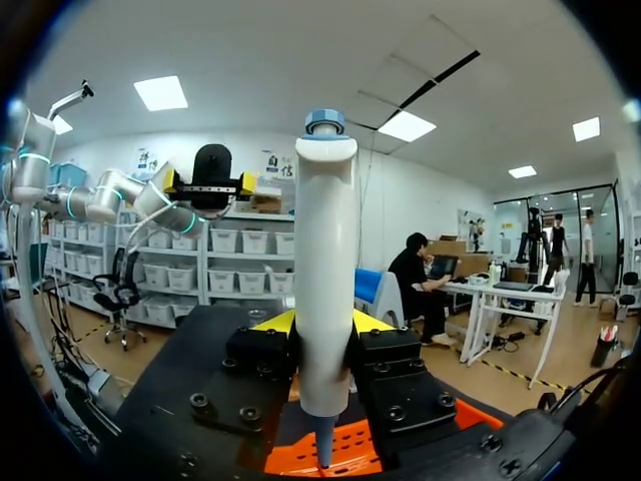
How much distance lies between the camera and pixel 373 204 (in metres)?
3.154

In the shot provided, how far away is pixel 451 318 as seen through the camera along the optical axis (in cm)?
259.4

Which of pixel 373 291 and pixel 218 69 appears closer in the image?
pixel 373 291

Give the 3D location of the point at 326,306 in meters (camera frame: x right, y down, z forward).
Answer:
(0.000, 0.027, 0.077)

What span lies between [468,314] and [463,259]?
35.83 inches

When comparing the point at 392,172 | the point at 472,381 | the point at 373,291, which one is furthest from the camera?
the point at 392,172

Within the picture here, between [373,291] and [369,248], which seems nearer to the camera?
[373,291]

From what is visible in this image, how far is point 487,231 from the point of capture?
431.5 centimetres

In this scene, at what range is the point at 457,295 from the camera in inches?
109.26

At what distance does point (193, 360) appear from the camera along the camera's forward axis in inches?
16.12

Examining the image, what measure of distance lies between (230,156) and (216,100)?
2.334m

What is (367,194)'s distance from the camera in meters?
3.134

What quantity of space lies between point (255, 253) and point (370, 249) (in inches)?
66.87

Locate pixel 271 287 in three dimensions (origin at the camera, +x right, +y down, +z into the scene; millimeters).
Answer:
(-559, 560, 2140)

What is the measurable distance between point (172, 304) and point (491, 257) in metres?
5.313

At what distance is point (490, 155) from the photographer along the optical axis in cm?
266.8

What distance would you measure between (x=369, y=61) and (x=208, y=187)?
1874 mm

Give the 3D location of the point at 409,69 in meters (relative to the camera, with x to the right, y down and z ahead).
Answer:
(0.763, -1.487, 1.370)

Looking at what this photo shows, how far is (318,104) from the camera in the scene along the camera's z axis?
82.46 inches

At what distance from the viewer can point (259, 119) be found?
7.774 feet

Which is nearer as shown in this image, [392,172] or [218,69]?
[218,69]

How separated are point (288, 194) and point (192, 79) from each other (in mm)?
1910

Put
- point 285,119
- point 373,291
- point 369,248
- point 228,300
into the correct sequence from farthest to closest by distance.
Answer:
point 369,248 > point 285,119 > point 228,300 > point 373,291
